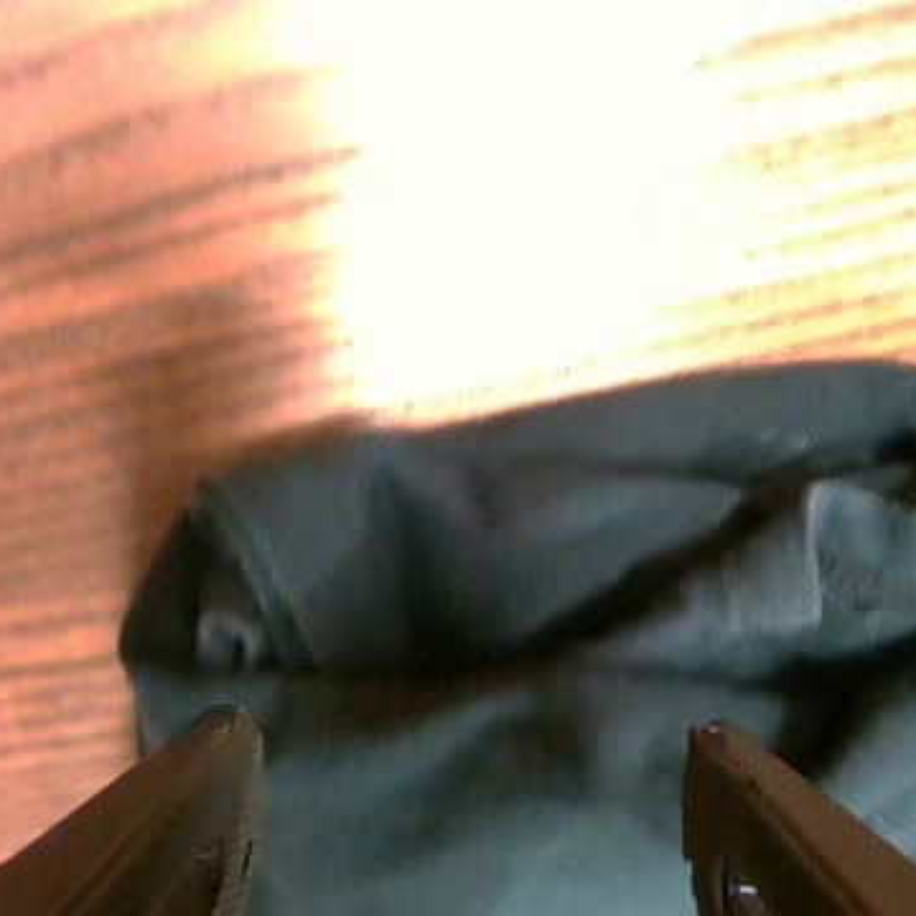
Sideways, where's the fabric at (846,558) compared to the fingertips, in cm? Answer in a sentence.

It's 7.1 cm right.

